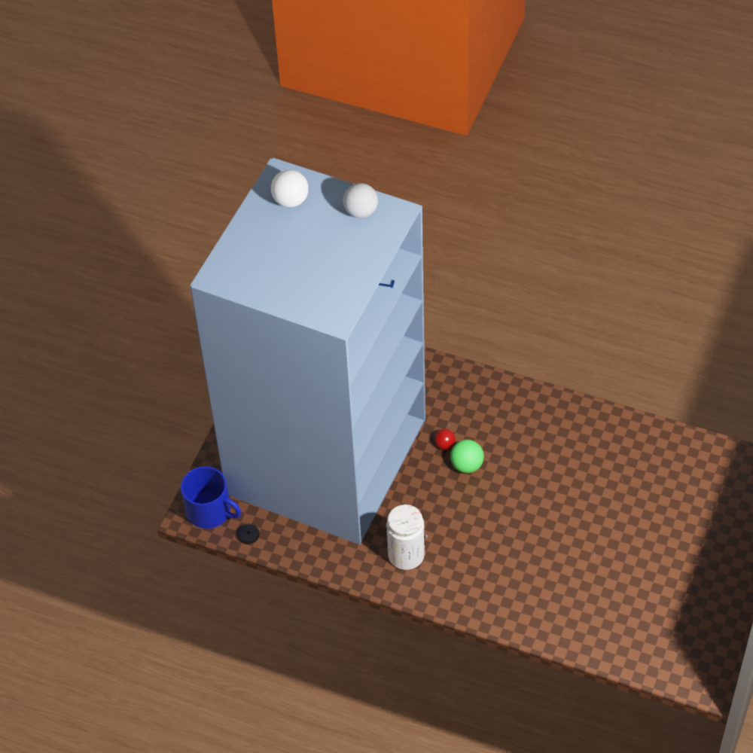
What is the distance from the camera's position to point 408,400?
3.971 metres

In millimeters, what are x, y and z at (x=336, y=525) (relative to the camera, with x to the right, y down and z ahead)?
(-78, 296, 3923)

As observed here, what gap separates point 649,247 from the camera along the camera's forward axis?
5.291m

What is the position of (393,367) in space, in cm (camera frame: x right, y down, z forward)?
(3.3, -1.8, 385.4)

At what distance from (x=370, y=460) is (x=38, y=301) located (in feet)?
5.439

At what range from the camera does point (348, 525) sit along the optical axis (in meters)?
3.903

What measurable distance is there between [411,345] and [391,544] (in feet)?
1.287

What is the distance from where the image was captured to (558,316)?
203.33 inches

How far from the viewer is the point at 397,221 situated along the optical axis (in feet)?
11.613

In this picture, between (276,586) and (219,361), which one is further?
(276,586)

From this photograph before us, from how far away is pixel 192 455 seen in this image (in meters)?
4.944

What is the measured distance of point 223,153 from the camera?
5.532 meters

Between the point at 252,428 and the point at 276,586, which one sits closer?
the point at 252,428

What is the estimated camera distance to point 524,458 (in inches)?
159.48

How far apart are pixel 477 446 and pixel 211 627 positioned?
994 mm

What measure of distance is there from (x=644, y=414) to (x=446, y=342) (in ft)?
3.607

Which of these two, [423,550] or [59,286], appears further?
[59,286]

